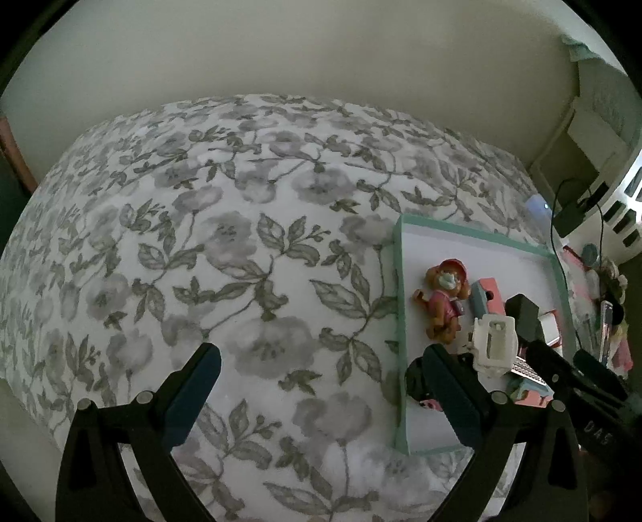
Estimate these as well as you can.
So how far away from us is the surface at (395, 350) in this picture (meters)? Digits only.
0.215

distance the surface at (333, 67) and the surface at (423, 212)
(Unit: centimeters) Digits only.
38.4

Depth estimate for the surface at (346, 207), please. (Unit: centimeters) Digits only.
28.5

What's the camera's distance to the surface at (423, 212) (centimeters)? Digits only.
29.5

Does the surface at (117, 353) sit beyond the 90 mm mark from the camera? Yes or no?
yes

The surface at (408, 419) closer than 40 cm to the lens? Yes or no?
yes

